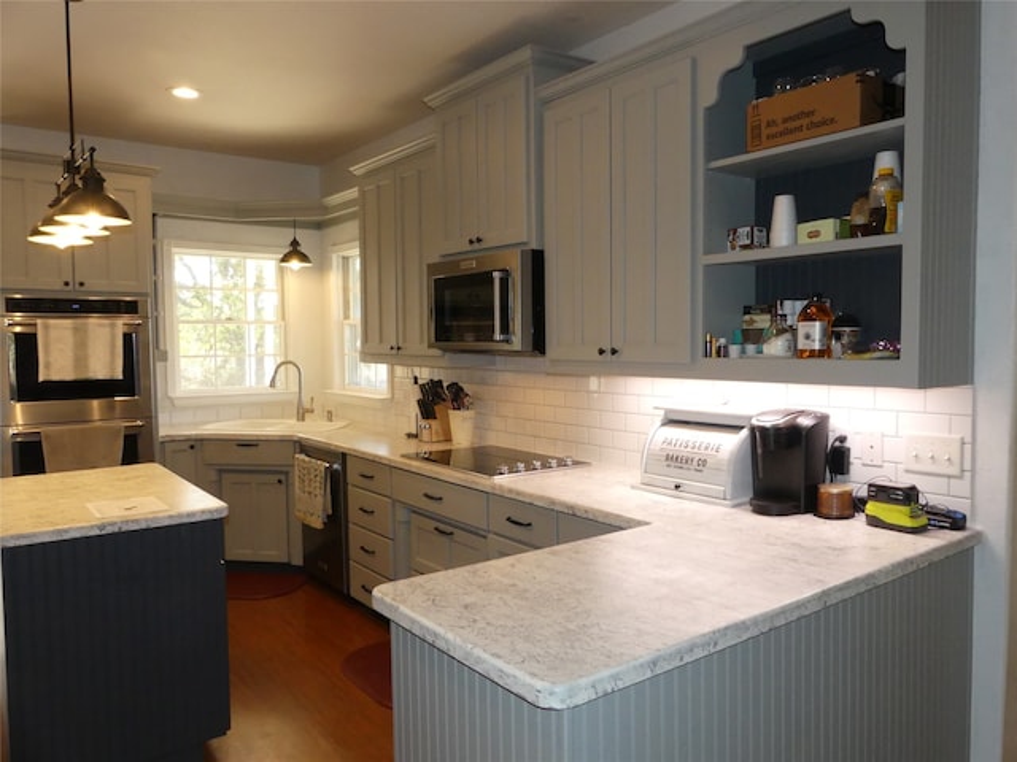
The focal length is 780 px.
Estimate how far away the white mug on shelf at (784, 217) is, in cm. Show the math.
Endpoints: (783, 194), (782, 247)
True span ≈ 16.0 cm
Span in the image = √((783 − 782)² + (247 − 194)²) = 53 px
Depth = focal length × true span ÷ span in the image = 780 × 16.0 ÷ 53 = 235.5 cm
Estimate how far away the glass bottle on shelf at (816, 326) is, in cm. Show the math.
Endpoints: (815, 294), (814, 358)
True span ≈ 19.0 cm
Span in the image = √((815 − 814)² + (358 − 294)²) = 64 px
Depth = focal length × true span ÷ span in the image = 780 × 19.0 ÷ 64 = 231.6 cm
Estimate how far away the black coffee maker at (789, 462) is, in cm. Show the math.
Endpoints: (787, 409), (787, 515)
True span ≈ 32.3 cm
Span in the image = 515 − 409 = 106 px
Depth = focal length × true span ÷ span in the image = 780 × 32.3 ÷ 106 = 237.7 cm
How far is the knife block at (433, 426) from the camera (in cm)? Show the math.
Endpoints: (436, 405), (436, 442)
True span ≈ 20.3 cm
Span in the image = 442 − 405 = 37 px
Depth = focal length × true span ÷ span in the image = 780 × 20.3 ÷ 37 = 427.9 cm
